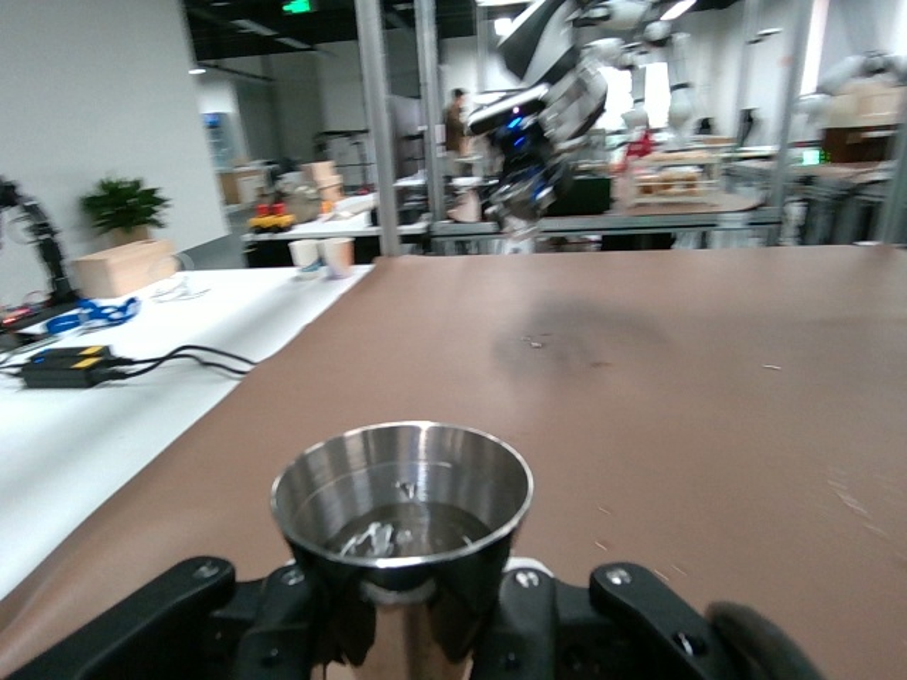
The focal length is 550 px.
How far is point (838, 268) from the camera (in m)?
1.077
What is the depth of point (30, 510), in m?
0.493
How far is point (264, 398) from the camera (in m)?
0.673
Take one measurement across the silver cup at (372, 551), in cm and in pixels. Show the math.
True size ≈ 4.0 cm
Opposite edges: (292, 551), (509, 551)
Apparent size = 509 − 292 = 217 px
